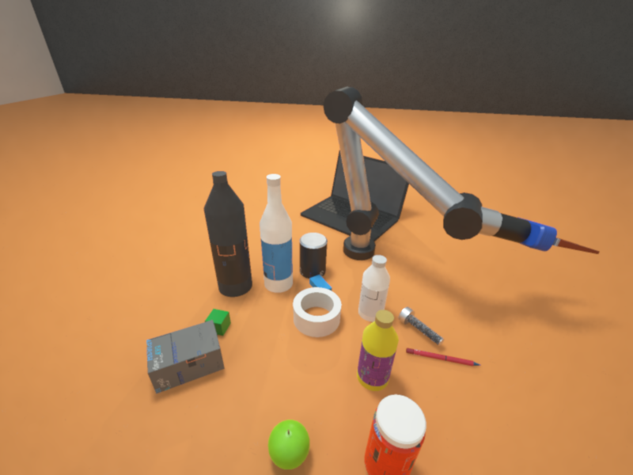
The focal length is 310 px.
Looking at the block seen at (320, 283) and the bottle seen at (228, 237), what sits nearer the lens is the bottle.
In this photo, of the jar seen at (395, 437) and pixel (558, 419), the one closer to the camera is the jar seen at (395, 437).
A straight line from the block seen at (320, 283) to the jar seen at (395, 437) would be 453 mm long.
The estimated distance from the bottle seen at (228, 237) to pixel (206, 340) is 220 mm.
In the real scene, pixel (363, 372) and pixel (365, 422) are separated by 79 mm, point to point.
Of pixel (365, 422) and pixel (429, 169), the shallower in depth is pixel (365, 422).
